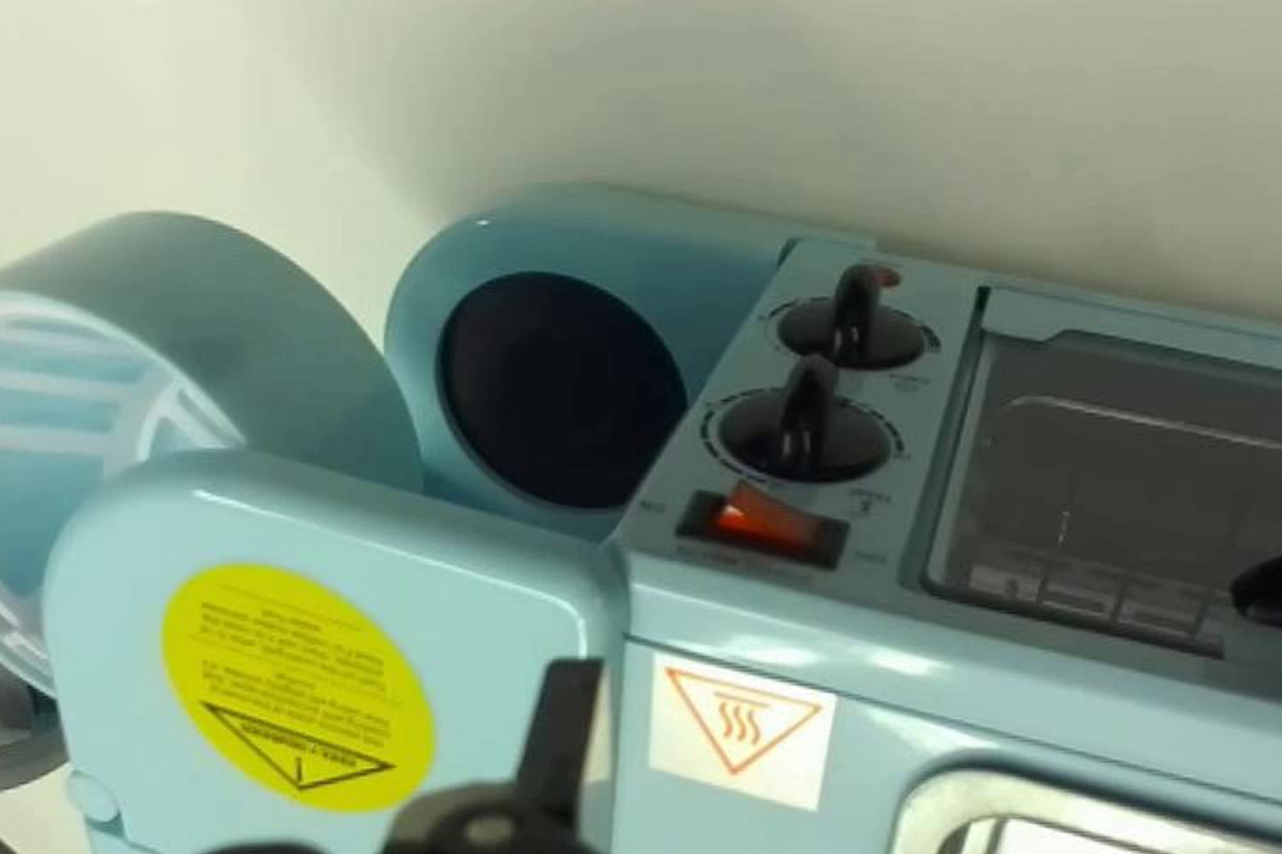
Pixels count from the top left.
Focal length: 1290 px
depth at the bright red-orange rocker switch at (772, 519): 243 millimeters
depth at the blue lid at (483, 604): 236 millimeters
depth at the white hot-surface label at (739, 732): 247 millimeters
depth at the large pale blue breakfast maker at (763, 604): 231 millimeters
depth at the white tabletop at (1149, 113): 353 millimeters
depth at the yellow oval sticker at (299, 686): 263 millimeters
